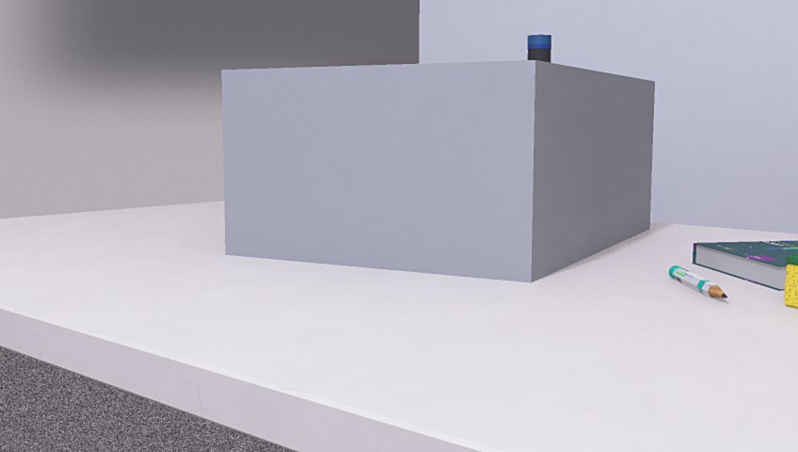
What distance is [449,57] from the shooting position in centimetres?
169.9

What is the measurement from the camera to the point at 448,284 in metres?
0.69

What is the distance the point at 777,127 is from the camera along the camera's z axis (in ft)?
4.31

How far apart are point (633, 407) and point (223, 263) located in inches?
18.65

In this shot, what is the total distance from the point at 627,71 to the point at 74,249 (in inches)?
37.25

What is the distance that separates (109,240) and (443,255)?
1.297 feet

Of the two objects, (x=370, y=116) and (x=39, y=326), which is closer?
(x=39, y=326)

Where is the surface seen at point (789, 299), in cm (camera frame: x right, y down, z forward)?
(26.2, 5.0, 60.4)

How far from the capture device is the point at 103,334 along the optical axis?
0.53 meters

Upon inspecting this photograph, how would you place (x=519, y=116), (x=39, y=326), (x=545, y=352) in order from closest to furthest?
(x=545, y=352) < (x=39, y=326) < (x=519, y=116)

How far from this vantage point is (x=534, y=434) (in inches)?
14.12

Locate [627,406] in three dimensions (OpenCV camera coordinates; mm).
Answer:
(100, 79, 394)

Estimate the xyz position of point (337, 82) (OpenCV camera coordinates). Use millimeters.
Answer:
(-52, -121, 760)

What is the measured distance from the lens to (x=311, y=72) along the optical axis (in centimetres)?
77.1

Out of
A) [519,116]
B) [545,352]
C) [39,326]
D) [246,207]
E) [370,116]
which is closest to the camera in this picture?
[545,352]

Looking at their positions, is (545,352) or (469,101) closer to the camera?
(545,352)

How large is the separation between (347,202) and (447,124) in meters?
0.12

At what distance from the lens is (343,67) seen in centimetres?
75.6

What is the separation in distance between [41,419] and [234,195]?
7.876ft

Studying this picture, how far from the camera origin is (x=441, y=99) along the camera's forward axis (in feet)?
2.35

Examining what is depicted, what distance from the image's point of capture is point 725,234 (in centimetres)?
99.4

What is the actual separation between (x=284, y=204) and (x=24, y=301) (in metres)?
0.25

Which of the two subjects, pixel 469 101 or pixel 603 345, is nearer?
pixel 603 345
